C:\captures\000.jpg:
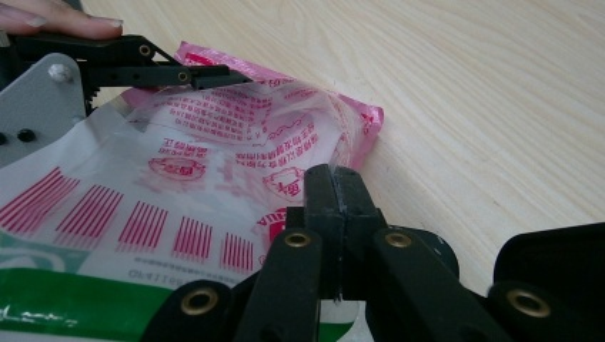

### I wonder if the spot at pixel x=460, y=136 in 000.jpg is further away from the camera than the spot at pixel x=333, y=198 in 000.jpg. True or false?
True

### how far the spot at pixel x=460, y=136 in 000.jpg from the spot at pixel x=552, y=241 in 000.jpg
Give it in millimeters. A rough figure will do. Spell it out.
One hundred fifty-six millimetres

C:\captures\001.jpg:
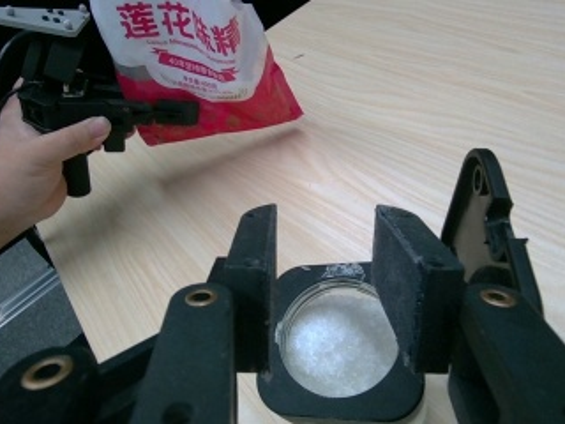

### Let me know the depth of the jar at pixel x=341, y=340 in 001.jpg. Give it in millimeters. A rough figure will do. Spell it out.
One hundred ninety-three millimetres

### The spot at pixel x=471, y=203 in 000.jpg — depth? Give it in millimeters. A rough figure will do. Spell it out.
Two hundred twenty-eight millimetres

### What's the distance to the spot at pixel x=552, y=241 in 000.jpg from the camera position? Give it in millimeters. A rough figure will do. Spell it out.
One hundred five millimetres

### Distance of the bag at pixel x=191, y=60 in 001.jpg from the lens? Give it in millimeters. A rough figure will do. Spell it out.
Three hundred eight millimetres

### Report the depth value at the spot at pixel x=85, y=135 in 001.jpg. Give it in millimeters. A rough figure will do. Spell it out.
Three hundred eight millimetres

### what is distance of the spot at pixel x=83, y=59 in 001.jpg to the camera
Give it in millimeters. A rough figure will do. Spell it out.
Three hundred seventeen millimetres

